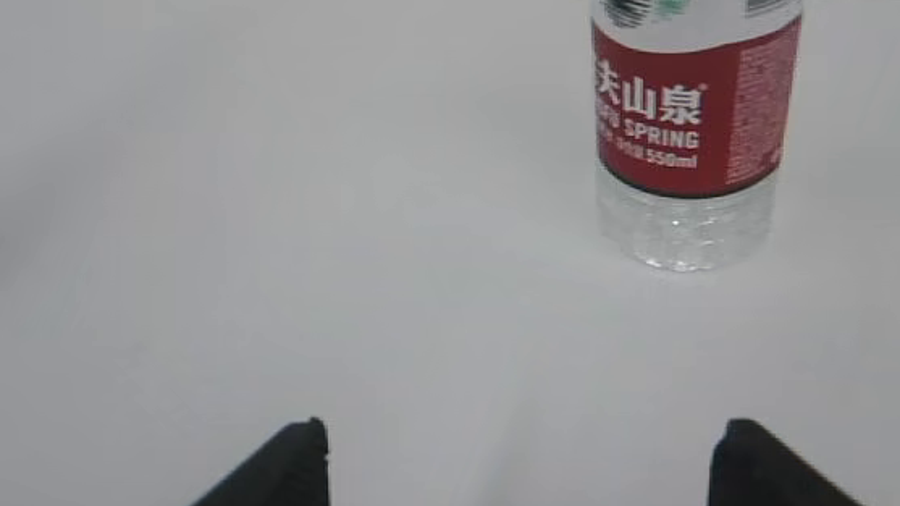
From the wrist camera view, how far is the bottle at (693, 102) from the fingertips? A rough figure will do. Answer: around 14 cm
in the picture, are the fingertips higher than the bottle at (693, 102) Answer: no
